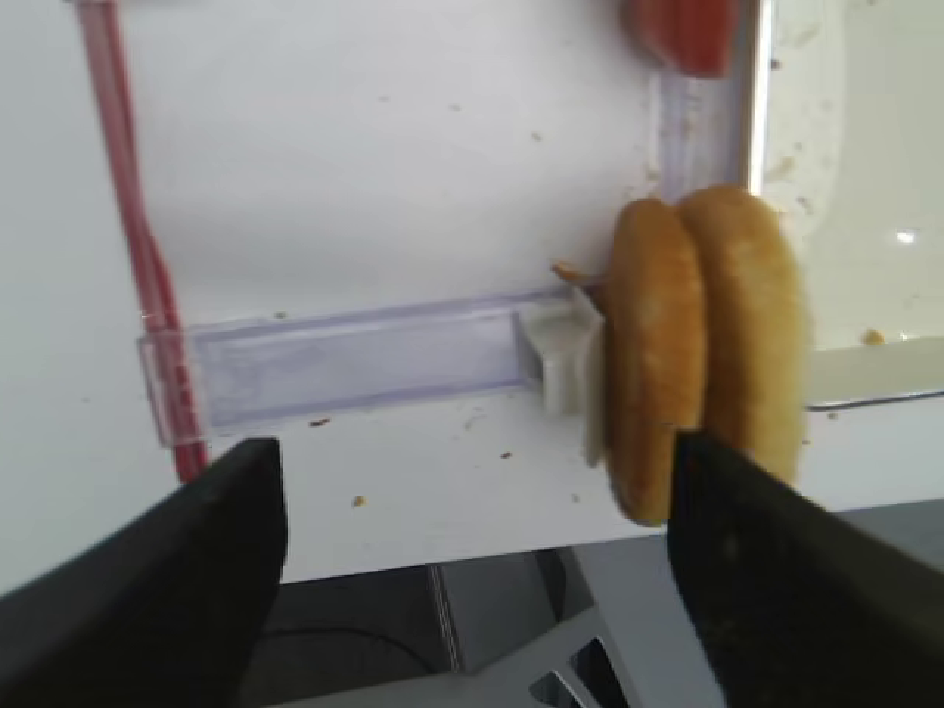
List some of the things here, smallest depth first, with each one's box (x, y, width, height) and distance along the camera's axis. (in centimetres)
1. orange bread roll: [677, 186, 133, 296]; 15.4 cm
2. orange bread roll: [605, 199, 102, 325]; 16.1 cm
3. white plastic block: [519, 288, 86, 178]; 21.2 cm
4. clear plastic strip: [661, 0, 112, 202]; 23.0 cm
5. clear plastic strip: [142, 288, 429, 147]; 24.4 cm

